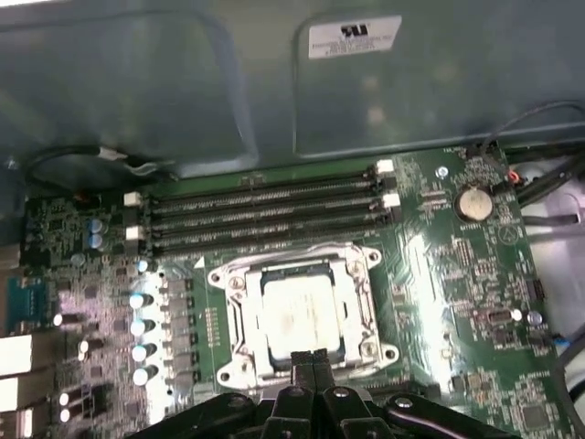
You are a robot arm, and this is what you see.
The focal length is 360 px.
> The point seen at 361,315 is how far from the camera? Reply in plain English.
The depth of the point seen at 361,315 is 20.4 centimeters.
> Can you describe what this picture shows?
A dark gripper reaches over a green computer motherboard inside a metal case, with a processor socket, memory slots and some cables in view.
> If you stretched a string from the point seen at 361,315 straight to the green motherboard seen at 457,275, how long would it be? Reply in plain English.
Measured in 3D, the distance from the point seen at 361,315 to the green motherboard seen at 457,275 is 6.4 centimeters.
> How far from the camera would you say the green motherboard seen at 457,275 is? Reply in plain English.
The green motherboard seen at 457,275 appears at a camera distance of 21.5 centimeters.
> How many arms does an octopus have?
An octopus has eight arms.
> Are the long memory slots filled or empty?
They look empty.
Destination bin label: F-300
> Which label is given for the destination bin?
F-300
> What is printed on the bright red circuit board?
The circuit board is green, not red.
